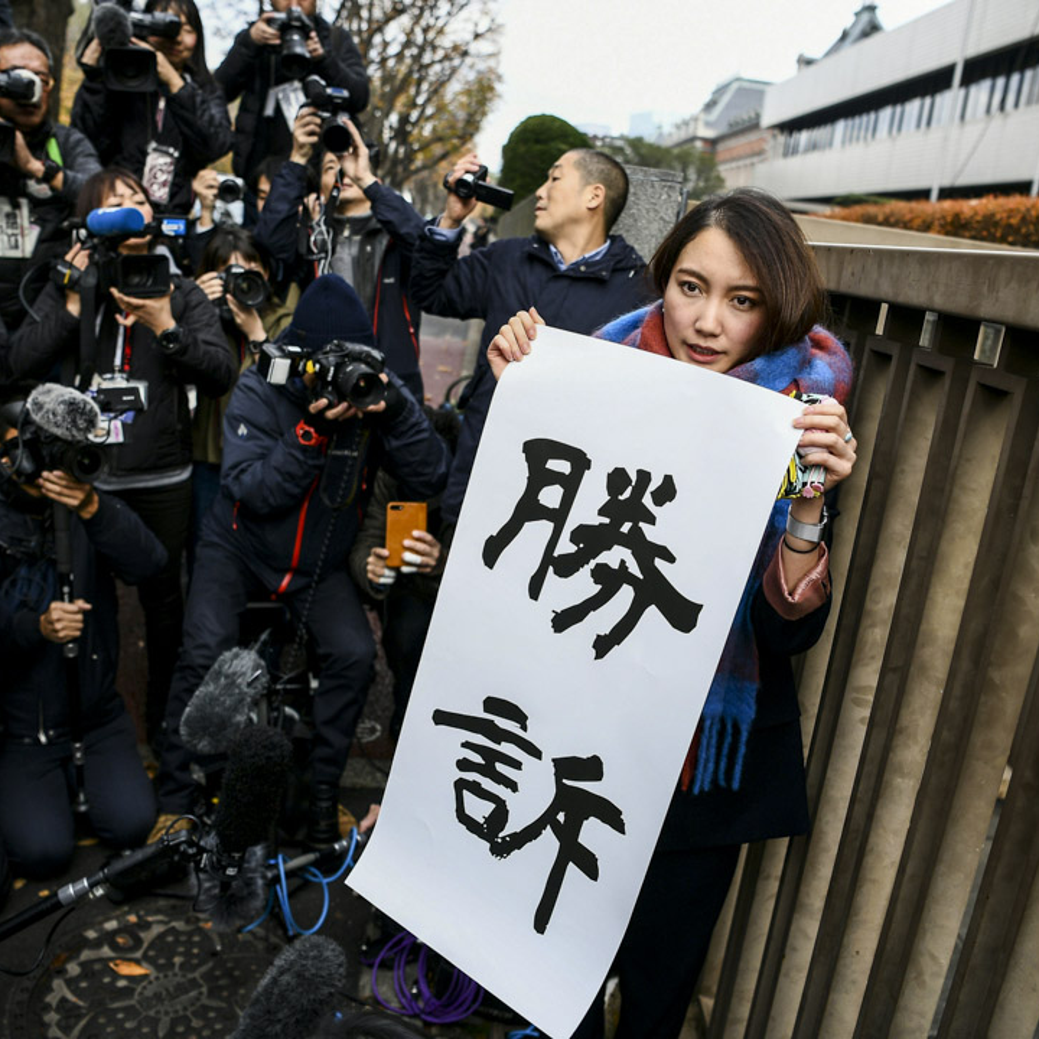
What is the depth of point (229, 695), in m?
2.850
